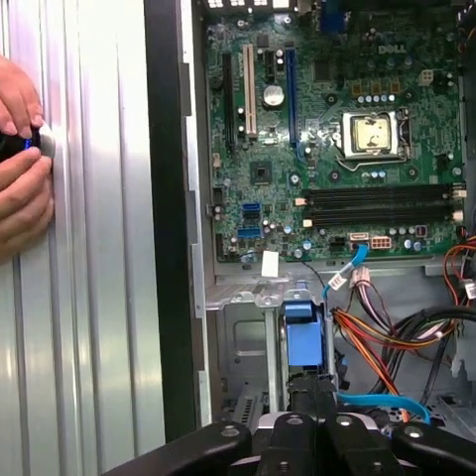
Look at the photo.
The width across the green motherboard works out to 24 cm.
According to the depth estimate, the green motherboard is 38 cm from the camera.
